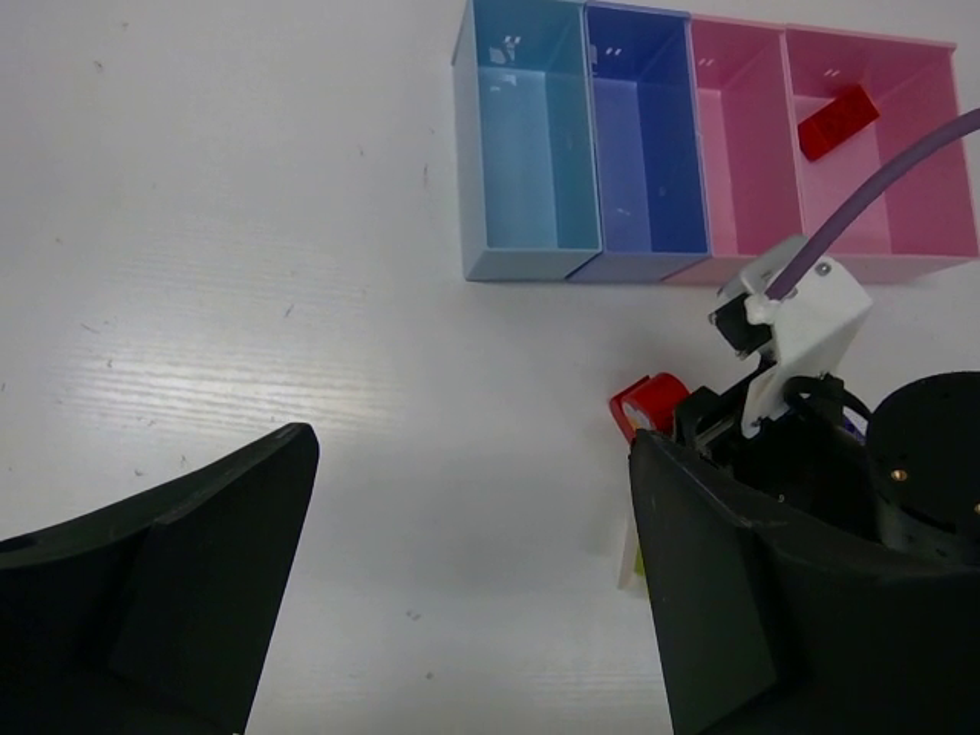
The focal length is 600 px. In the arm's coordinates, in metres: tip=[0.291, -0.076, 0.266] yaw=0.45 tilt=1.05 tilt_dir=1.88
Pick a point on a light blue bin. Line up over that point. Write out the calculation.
Light blue bin: at (529, 199)
Spot straight below the gripper: (385, 455)
Error right in the image ≈ 0.094 m
Error up in the image ≈ 0.183 m
Image right, in the arm's axes = (cos(yaw), sin(yaw)) = (cos(0.45), sin(0.45)) = (0.900, 0.435)
Image up, in the arm's axes = (-sin(yaw), cos(yaw)) = (-0.435, 0.900)
Move = error right × image right + error up × image up = 0.094 × (0.900, 0.435) + 0.183 × (-0.435, 0.900) = (0.005, 0.206) m
Target = tip + move = (0.291, -0.076) + (0.005, 0.206) = (0.296, 0.130) m
Length of the move = √(0.005² + 0.206²) = 0.206 m
Lined up already (within 0.02 m)? 0.206 ≥ 0.02, so no
